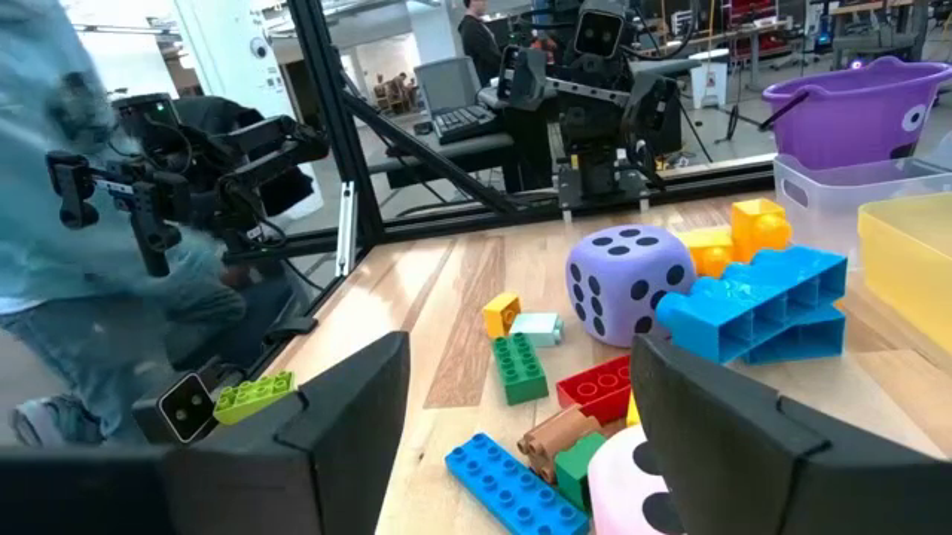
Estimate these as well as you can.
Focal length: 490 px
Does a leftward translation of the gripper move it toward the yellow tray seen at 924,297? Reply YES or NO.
NO
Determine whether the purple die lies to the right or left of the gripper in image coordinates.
right
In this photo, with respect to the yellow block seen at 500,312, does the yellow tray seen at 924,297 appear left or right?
right
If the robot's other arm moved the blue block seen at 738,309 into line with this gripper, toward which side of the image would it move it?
left
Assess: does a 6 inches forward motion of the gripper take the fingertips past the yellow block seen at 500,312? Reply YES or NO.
NO
